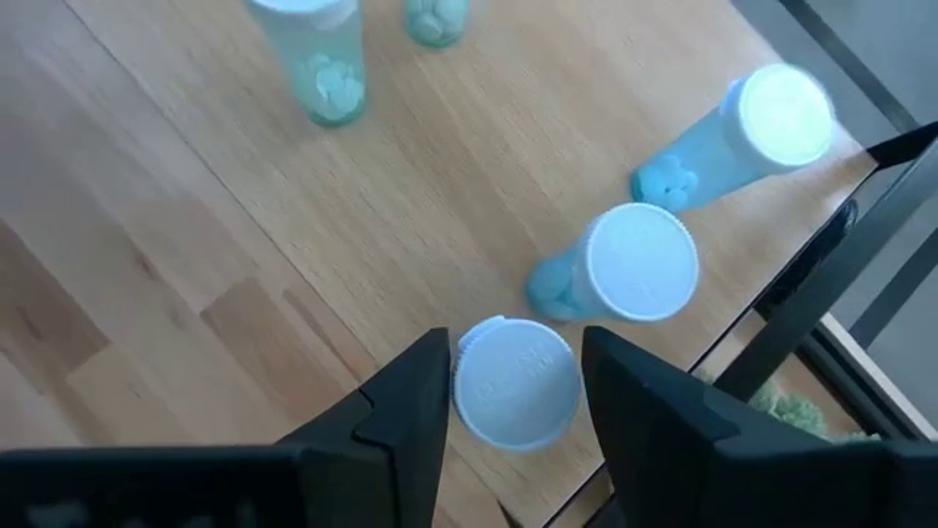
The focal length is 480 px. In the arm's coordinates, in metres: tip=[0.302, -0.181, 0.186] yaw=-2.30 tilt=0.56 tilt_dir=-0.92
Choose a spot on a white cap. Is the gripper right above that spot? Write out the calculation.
White cap: pixel (516, 386)
Where the gripper would land: (524, 345)
Error right in the picture ≈ -0.005 m
Error up in the picture ≈ -0.008 m
Picture right, in the arm's axes = (cos(yaw), sin(yaw)) = (cos(-2.30), sin(-2.30)) = (-0.666, -0.746)
Picture up, in the arm's axes = (-sin(yaw), cos(yaw)) = (0.746, -0.666)
Move = error right × picture right + error up × picture up = -0.005 × (-0.666, -0.746) + (-0.008) × (0.746, -0.666) = (-0.003, 0.009) m
New position = tip + move = (0.302, -0.181) + (-0.003, 0.009) = (0.299, -0.172) m
Distance to move = √((-0.003)² + 0.009²) = 0.009 m
Lined up (within 0.02 m)? 0.009 < 0.02, so yes
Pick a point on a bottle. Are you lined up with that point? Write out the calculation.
Bottle: pixel (764, 134)
Where the gripper would land: (524, 345)
Error right in the picture ≈ 0.055 m
Error up in the picture ≈ 0.049 m
Picture right, in the arm's axes = (cos(yaw), sin(yaw)) = (cos(-2.30), sin(-2.30)) = (-0.666, -0.746)
Picture up, in the arm's axes = (-sin(yaw), cos(yaw)) = (0.746, -0.666)
Move = error right × picture right + error up × picture up = 0.055 × (-0.666, -0.746) + 0.049 × (0.746, -0.666) = (0.000, -0.074) m
New position = tip + move = (0.302, -0.181) + (0.000, -0.074) = (0.302, -0.255) m
Distance to move = √(0.000² + (-0.074)²) = 0.074 m
Lined up (within 0.02 m)? 0.074 ≥ 0.02, so no
